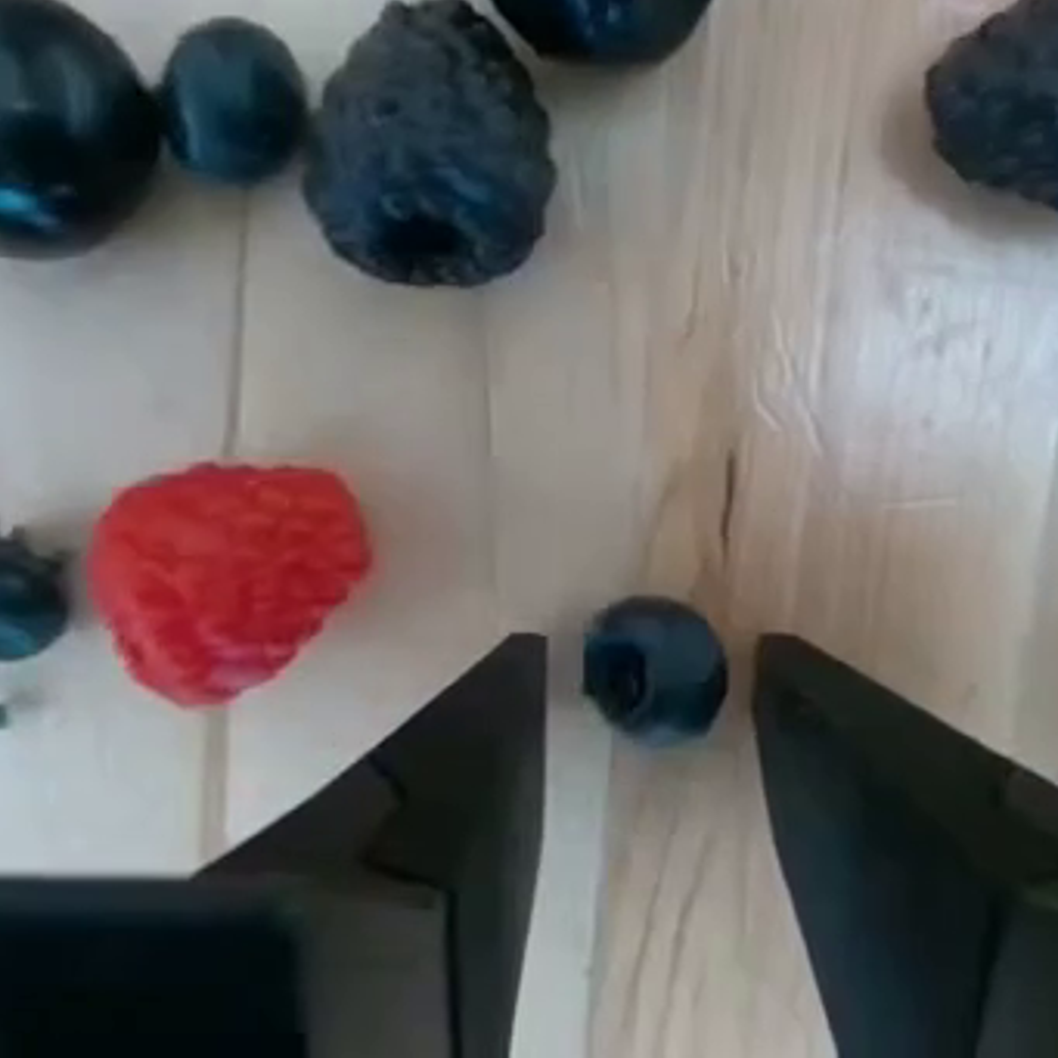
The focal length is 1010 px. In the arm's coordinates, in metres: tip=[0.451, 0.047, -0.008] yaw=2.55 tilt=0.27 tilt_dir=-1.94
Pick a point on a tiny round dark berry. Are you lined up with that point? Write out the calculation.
Tiny round dark berry: at (656, 668)
Spot straight below the gripper: (657, 676)
Error right in the picture ≈ -0.001 m
Error up in the picture ≈ 0.004 m
Picture right, in the arm's axes = (cos(yaw), sin(yaw)) = (cos(2.55), sin(2.55)) = (-0.830, 0.558)
Picture up, in the arm's axes = (-sin(yaw), cos(yaw)) = (-0.558, -0.830)
Move = error right * picture right + error up * picture up = -0.001 * (-0.830, 0.558) + 0.004 * (-0.558, -0.830) = (-0.001, -0.004) m
Goal = tip + move = (0.451, 0.047) + (-0.001, -0.004) = (0.450, 0.043) m
Distance to move = sqrt((-0.001)^2 + (-0.004)^2) = 0.004 m
Lined up (within 0.02 m)? 0.004 < 0.02, so yes
